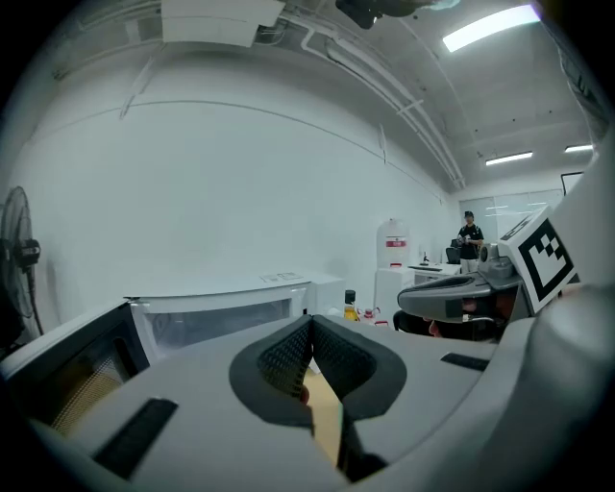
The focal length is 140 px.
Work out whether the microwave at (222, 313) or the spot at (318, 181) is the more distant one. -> the spot at (318, 181)
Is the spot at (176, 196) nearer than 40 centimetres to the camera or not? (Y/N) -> N
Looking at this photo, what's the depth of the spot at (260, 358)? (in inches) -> The spot at (260, 358) sits about 2.1 inches away.
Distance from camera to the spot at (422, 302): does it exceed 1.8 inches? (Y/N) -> Y
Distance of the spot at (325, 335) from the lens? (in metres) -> The spot at (325, 335) sits about 0.084 metres away.
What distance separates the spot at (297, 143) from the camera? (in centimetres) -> Close to 99.6 centimetres.
